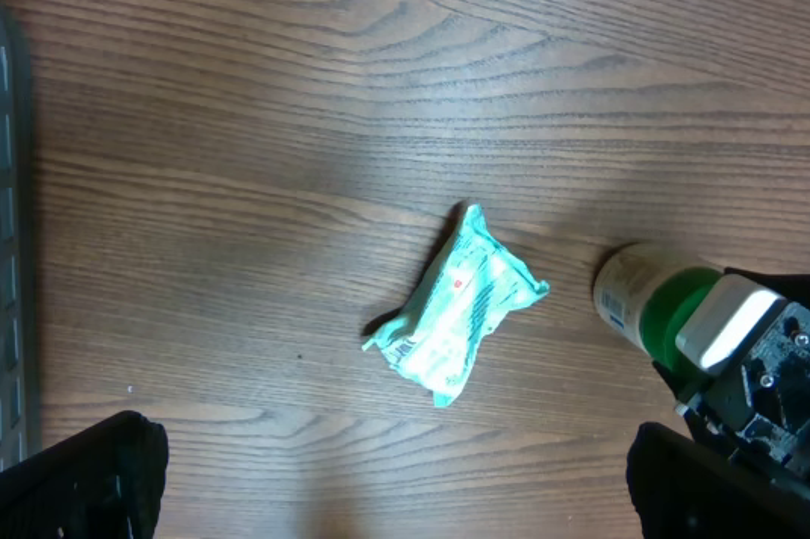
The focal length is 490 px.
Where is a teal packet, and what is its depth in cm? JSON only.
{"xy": [479, 283], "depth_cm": 31.2}
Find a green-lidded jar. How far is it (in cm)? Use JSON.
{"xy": [654, 280], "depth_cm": 30.3}
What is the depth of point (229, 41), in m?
0.28
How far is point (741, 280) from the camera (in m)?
0.23
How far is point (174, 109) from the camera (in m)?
0.29
